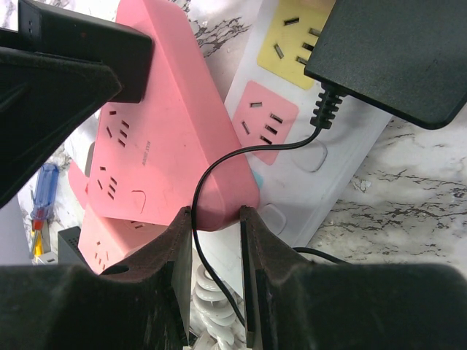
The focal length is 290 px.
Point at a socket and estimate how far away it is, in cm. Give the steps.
Pixel: (265, 117)
Edge pixels: (248, 146), (275, 93)
Size in pixels = √((275 − 248)² + (146 − 93)²) = 59 px
Physical size ≈ 3.0 cm
Depth = focal length × physical size / size in pixels = 290 × 3.0 / 59 = 14.7 cm
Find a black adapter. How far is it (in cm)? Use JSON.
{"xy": [392, 54], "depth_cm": 7.5}
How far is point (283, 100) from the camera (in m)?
0.137
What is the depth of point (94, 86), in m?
0.117
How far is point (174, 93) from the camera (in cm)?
13.9
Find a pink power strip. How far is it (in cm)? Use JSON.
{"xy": [157, 144], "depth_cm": 15.2}
